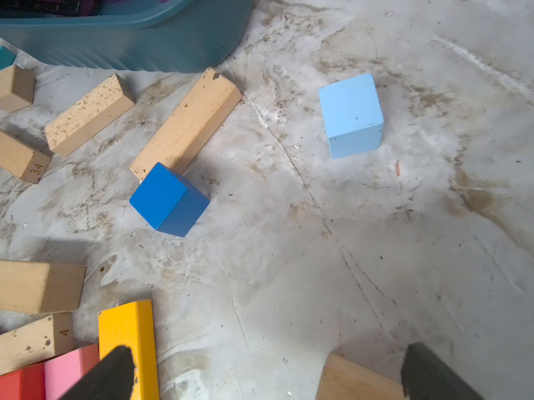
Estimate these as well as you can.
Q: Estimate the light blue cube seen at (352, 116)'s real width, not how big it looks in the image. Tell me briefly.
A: Maybe 2.9 cm.
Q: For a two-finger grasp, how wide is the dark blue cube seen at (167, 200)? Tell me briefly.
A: Looks like 4.0 cm.
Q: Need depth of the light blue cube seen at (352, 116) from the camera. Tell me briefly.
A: 15.3 cm.
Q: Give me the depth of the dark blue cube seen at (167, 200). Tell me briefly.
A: It's 17.2 cm away.
